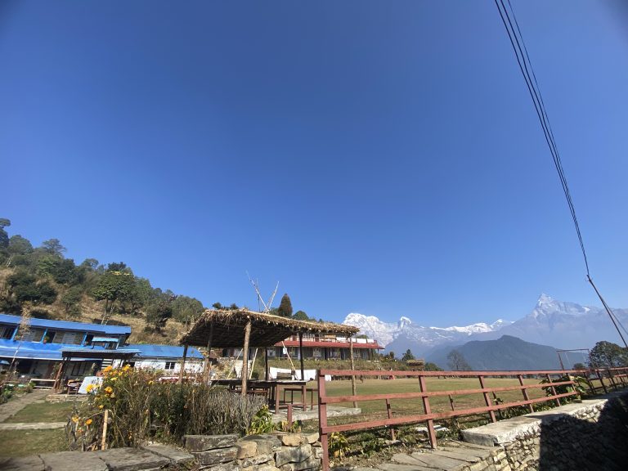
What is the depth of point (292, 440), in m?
4.750
